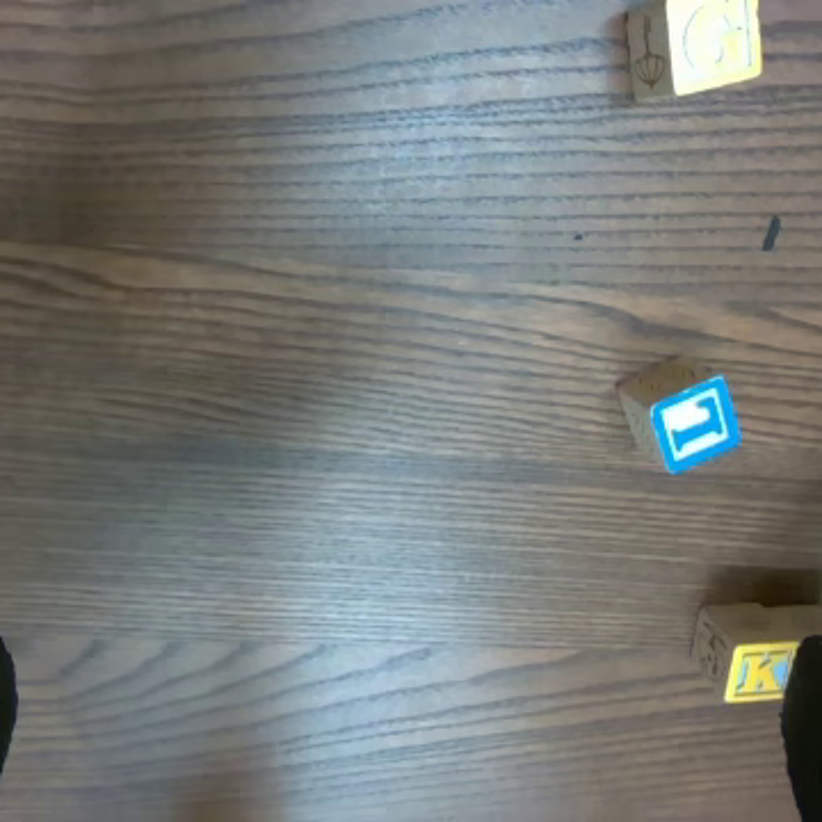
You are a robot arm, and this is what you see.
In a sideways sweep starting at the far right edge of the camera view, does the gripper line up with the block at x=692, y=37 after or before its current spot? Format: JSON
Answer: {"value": "before"}
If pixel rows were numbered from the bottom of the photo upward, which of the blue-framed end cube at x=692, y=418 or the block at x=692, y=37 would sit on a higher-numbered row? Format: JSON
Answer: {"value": "the block"}
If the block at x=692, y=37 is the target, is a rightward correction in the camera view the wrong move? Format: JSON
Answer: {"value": "no"}
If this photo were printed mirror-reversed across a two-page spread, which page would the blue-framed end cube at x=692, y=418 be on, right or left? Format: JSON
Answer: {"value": "left"}
